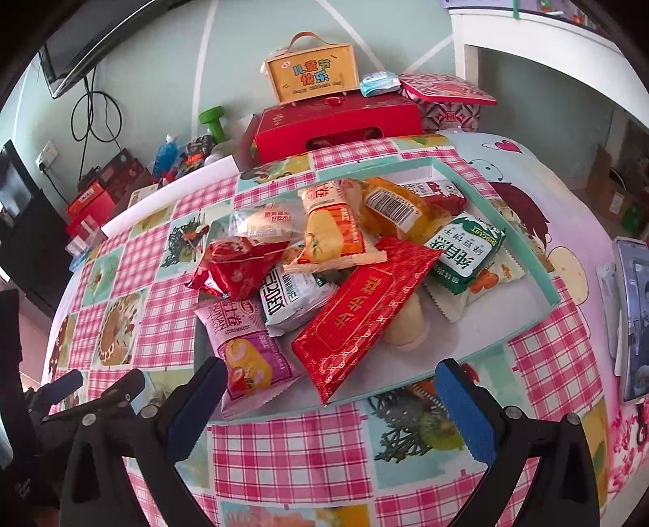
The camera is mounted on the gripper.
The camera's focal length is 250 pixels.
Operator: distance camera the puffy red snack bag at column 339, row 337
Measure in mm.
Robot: The range from the camera to the puffy red snack bag at column 339, row 337 is 151 mm.
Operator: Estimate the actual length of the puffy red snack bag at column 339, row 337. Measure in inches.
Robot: Judging from the image, the puffy red snack bag at column 339, row 337 is about 4 in long.
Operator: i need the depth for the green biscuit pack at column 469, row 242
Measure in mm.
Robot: The z-distance from the camera to the green biscuit pack at column 469, row 242 is 159 mm.
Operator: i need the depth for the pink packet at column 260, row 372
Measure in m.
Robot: The pink packet at column 260, row 372 sits 0.16 m from the camera.
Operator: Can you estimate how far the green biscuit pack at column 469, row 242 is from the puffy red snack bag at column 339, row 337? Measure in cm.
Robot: The distance separating the puffy red snack bag at column 339, row 337 and the green biscuit pack at column 469, row 242 is roughly 11 cm.
